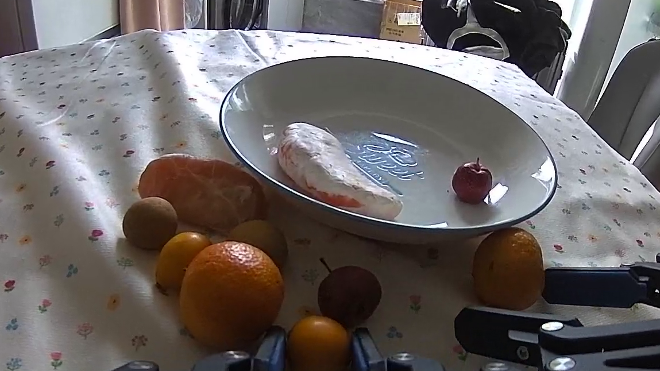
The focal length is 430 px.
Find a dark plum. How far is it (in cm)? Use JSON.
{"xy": [347, 294], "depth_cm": 17.1}
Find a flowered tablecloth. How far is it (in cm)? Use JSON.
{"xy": [10, 176], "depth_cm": 22.7}
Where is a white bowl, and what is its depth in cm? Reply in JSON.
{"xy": [525, 141], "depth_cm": 26.2}
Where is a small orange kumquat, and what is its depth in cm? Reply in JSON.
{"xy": [319, 348], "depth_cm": 14.6}
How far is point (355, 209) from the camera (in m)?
0.214
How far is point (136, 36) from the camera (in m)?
0.445
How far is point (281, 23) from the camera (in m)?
2.231
